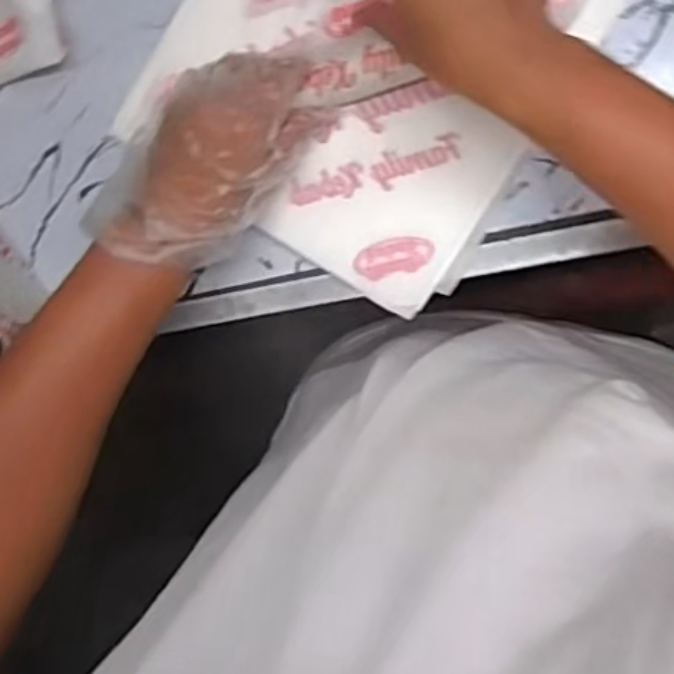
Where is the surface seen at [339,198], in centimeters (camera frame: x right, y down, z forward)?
(0.2, -9.6, 52.5)

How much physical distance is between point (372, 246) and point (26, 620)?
10.85 inches

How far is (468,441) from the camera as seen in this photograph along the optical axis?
1.281 ft

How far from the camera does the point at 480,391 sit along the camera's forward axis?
430mm

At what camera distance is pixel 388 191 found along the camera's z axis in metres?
0.518

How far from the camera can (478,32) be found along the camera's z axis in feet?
1.258

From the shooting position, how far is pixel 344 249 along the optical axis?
20.81 inches

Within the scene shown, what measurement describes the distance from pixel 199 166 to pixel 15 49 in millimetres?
199

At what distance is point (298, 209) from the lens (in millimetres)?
532

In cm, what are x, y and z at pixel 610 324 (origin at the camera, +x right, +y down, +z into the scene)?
(32.4, -2.6, 96.5)

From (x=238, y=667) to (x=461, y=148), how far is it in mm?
333

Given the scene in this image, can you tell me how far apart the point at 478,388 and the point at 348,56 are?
0.217 metres

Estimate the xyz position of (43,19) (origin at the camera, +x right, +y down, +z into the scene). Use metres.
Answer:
(-0.207, -0.224, 0.524)

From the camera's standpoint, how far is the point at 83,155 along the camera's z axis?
57.0cm

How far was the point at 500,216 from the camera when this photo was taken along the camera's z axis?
50.9 centimetres

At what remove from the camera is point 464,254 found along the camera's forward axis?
1.690 ft
